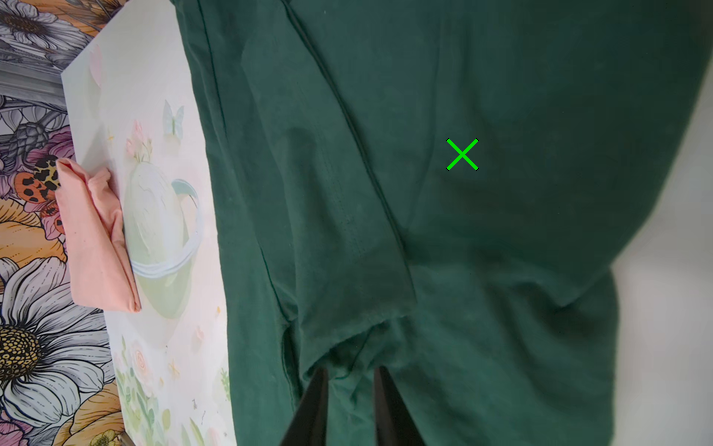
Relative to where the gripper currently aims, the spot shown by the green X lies 5.1cm right and 6.7cm up.
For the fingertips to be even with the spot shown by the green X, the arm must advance 5.6cm.
